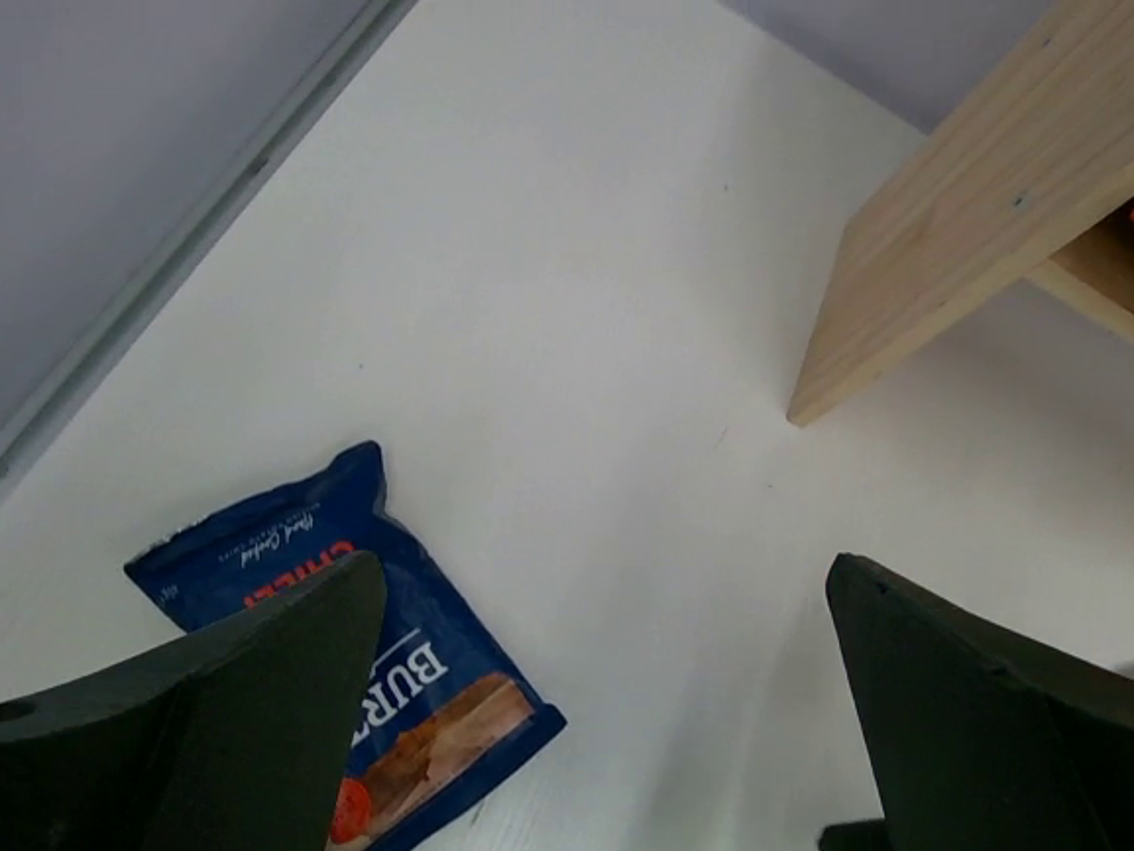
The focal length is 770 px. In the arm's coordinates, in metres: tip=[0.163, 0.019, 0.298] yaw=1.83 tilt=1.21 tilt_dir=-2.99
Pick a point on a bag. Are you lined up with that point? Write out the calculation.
Bag: pixel (454, 718)
Spot straight below the gripper: (460, 679)
Gap right in the image: about -0.001 m
Gap up in the image: about -0.019 m
Image right, in the arm's axes = (cos(yaw), sin(yaw)) = (cos(1.83), sin(1.83)) = (-0.256, 0.967)
Image up, in the arm's axes = (-sin(yaw), cos(yaw)) = (-0.967, -0.256)
Move = gap right * image right + gap up * image up = -0.001 * (-0.256, 0.967) + (-0.019) * (-0.967, -0.256) = (0.019, 0.004) m
New position = tip + move = (0.163, 0.019) + (0.019, 0.004) = (0.182, 0.023) m
Distance to move = sqrt(0.019^2 + 0.004^2) = 0.019 m
Lined up (within 0.02 m)? 0.019 < 0.02, so yes
